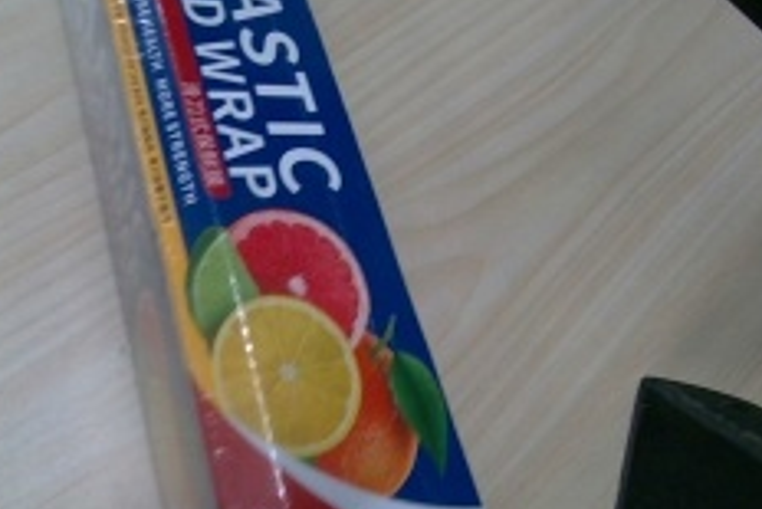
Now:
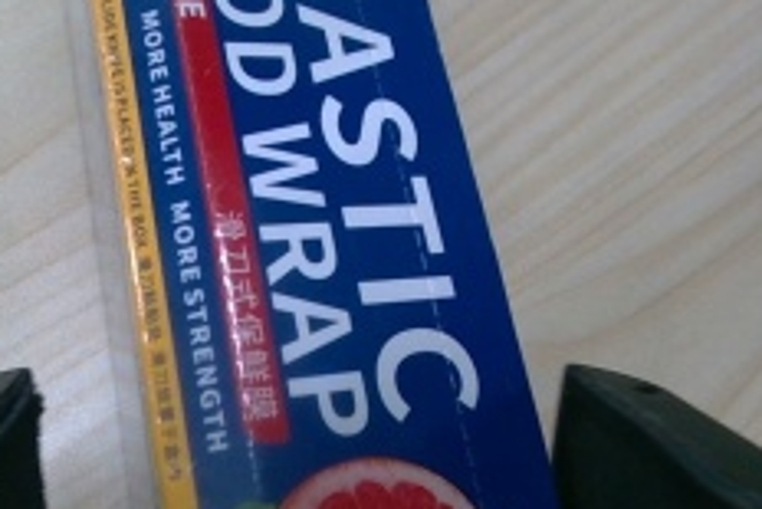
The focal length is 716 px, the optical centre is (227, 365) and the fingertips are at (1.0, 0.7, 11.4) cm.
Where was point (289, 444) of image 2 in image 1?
[231, 199]
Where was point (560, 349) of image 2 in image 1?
[420, 232]
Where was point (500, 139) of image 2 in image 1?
[371, 99]
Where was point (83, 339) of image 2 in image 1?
[85, 224]
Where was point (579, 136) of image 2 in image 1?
[426, 97]
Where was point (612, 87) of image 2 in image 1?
[447, 66]
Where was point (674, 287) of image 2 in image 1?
[498, 193]
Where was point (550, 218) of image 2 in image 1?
[407, 149]
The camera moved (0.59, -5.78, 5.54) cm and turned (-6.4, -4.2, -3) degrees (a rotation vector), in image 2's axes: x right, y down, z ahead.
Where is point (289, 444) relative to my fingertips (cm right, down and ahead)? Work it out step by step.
In image 1: (231, 199)
Lens distortion: small
Without the rotation = (231, 199) rotated by (6.4, 4.2, 3) degrees = (296, 113)
Parallax in y = 113 - 444 = -331 px
Pixels from centre = 113 - 365 = -252 px
Depth = (focal length * move down - pixels from centre * move ahead) / parallax = (716 * (-5.78) - (-252) * 5.54) / (-331) = (-4138.48 - (-1396.08)) / (-331) = -2742.4 / (-331) = 8.3 cm
Right of the camera = (x - centre x) * depth / focal length = (289 - 227) * 8.3 / 716 = 0.7 cm
Down from the camera = (y - centre y) * depth / focal length = (444 - 365) * 8.3 / 716 = 0.9 cm
Offset = (right, down, depth) - fingertips = (0.7, 0.9, 8.3) - (1.0, 0.7, 11.4) = (-0.3, 0.2, -3.1) cm
Is that point where the fingertips would close? maybe
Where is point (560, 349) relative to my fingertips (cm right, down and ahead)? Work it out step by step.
In image 1: (420, 232)
Lens distortion: small
Without the rotation = (420, 232) rotated by (6.4, 4.2, 3) degrees = (493, 155)
Parallax in y = 155 - 349 = -194 px
Pixels from centre = 155 - 365 = -210 px
Depth = (focal length * move down - pixels from centre * move ahead) / parallax = (716 * (-5.78) - (-210) * 5.54) / (-194) = (-4138.48 - (-1163.4)) / (-194) = -2975.08 / (-194) = 15.3 cm
Right of the camera = (x - centre x) * depth / focal length = (560 - 227) * 15.3 / 716 = 7.1 cm
Down from the camera = (y - centre y) * depth / focal length = (349 - 365) * 15.3 / 716 = -0.3 cm
Offset = (right, down, depth) - fingertips = (7.1, -0.3, 15.3) - (1.0, 0.7, 11.4) = (6.1, -1.0, 3.9) cm
Is that point where the fingertips would close? no
